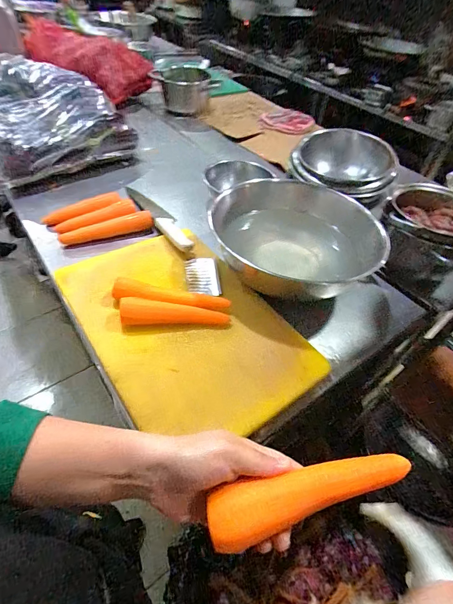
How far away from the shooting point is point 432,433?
3.033 feet

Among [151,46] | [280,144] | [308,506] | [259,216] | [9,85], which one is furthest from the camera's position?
[151,46]

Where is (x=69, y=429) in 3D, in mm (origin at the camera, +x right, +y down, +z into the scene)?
(-139, 113, 289)

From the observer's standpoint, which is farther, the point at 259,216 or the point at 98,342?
the point at 259,216

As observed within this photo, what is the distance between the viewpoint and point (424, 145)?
7.385 ft

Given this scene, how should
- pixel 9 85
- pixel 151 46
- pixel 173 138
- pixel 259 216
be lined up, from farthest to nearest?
pixel 151 46
pixel 173 138
pixel 9 85
pixel 259 216

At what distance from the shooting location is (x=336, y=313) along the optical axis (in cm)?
63.7

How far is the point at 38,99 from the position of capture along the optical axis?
89.3 cm

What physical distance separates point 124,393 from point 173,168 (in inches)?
33.38

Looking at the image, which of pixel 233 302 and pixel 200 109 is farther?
pixel 200 109

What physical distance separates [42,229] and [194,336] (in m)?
0.480

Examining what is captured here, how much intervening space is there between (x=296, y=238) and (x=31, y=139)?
711 mm

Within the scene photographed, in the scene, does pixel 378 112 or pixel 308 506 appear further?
pixel 378 112

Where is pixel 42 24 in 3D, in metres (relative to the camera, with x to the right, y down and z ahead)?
(-0.769, -1.158, 1.355)

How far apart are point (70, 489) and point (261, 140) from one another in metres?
1.289

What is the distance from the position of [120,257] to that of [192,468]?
498mm

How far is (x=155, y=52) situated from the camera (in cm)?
182.0

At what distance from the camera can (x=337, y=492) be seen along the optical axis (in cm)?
25.5

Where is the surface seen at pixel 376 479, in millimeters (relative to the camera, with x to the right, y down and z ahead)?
(118, 140, 256)

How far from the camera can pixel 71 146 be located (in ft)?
2.835

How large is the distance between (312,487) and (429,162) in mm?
2670

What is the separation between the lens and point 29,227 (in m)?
0.761

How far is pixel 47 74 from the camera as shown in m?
0.904
